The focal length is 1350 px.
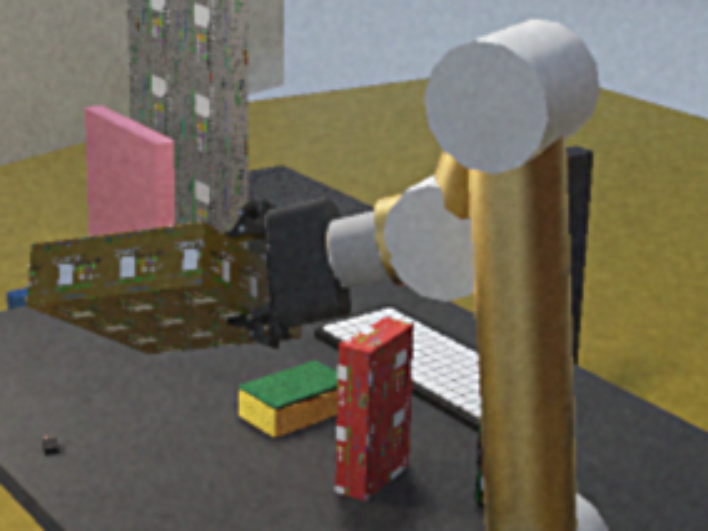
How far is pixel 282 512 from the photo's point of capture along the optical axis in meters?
1.432

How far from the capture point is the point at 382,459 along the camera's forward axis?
1464 mm

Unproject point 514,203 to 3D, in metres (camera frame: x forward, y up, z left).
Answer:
(1.024, 0.047, -0.122)

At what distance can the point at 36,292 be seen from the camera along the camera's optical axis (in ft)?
3.854

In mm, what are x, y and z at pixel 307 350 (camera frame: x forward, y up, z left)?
(1806, -111, 58)

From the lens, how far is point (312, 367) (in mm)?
1661

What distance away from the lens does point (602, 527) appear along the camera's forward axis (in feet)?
3.845

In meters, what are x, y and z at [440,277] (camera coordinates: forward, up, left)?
(1.136, -0.011, -0.072)

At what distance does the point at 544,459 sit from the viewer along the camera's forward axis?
1090 mm

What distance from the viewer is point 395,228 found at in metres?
1.144

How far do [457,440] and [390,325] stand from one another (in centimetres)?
20.2

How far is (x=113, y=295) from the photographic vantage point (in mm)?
1149

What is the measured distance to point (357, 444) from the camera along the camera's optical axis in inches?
56.43
